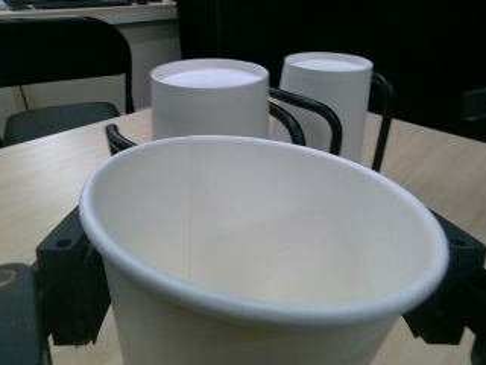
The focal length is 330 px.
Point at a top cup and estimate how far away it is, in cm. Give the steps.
Pixel: (210, 92)
Opposite edges: (152, 99), (266, 98)
Apparent size = sqrt((266 - 152)^2 + (99 - 98)^2) = 114 px
Physical size ≈ 5.0 cm
Depth = focal length * physical size / apparent size = 330 * 5.0 / 114 = 14.5 cm
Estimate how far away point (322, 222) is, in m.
0.093
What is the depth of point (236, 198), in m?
0.102
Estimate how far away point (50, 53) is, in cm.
85.8
